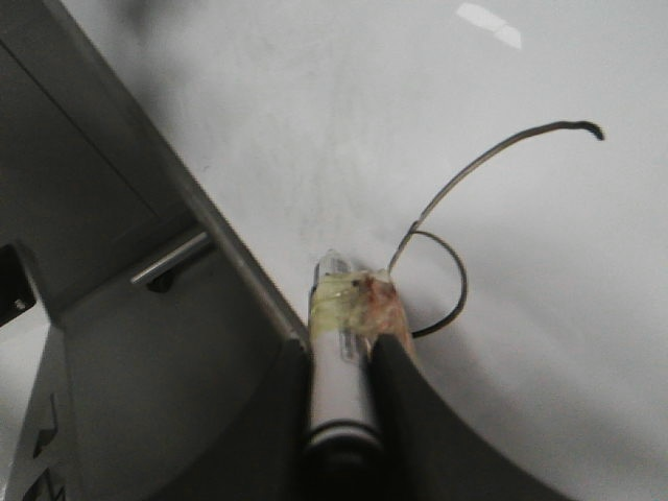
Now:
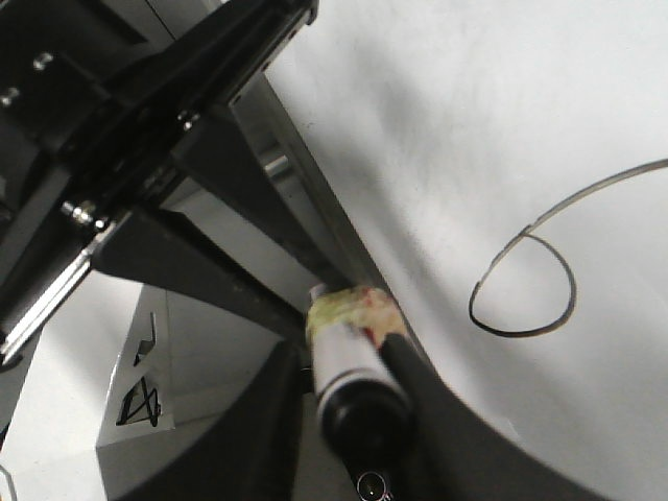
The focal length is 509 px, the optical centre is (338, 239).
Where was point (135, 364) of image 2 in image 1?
[35, 456]
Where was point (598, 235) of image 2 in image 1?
[473, 218]
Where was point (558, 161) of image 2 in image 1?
[430, 157]
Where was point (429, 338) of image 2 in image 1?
hidden
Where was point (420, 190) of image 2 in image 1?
[315, 209]
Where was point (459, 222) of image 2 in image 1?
[354, 233]
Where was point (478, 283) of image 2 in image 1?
hidden
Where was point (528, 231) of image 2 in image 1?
[416, 227]
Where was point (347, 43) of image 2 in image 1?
[232, 83]
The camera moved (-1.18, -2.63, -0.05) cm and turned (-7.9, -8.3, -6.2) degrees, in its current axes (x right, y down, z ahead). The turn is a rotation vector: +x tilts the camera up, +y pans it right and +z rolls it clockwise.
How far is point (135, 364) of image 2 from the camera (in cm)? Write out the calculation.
Same point in image 1: (35, 456)
Lens distortion: small
Corrected for the turn = (35, 456) rotated by (7.9, 8.3, 6.2) degrees = (122, 339)
Shift in y = 339 − 364 = -25 px
Pixels from centre = 339 − 239 = 100 px
Depth = (focal length × move down − pixels from centre × move ahead) / shift = (509 × (-2.63) − 100 × (-0.05)) / (-25) = (-1338.67 − (-5)) / (-25) = -1333.67 / (-25) = 53.3 cm
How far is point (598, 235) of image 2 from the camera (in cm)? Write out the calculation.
Same point in image 1: (473, 218)
Lens distortion: small
Corrected for the turn = (473, 218) rotated by (7.9, 8.3, 6.2) degrees = (564, 164)
Shift in y = 164 − 235 = -71 px
Pixels from centre = 164 − 239 = -75 px
Depth = (focal length × move down − pixels from centre × move ahead) / shift = (509 × (-2.63) − (-75) × (-0.05)) / (-71) = (-1338.67 − 3.75) / (-71) = -1342.42 / (-71) = 18.9 cm
